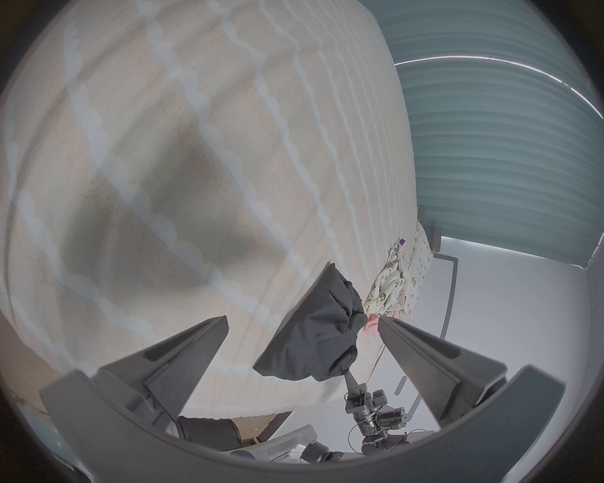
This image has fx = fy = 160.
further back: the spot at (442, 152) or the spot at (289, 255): The spot at (442, 152)
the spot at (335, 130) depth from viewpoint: 223 mm
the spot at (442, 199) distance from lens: 1267 mm
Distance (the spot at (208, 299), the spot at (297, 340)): 146 mm
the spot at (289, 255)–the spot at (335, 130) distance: 204 mm
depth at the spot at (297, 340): 214 mm
